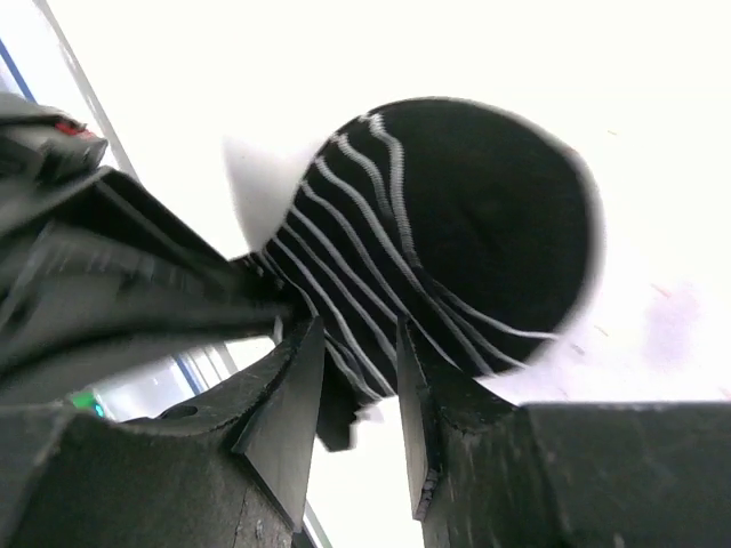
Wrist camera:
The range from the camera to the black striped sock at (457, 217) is 12 cm.
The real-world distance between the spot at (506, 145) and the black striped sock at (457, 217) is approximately 2 cm.
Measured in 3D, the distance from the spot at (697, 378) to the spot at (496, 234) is 5 cm.
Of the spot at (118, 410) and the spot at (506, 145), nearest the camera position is the spot at (506, 145).
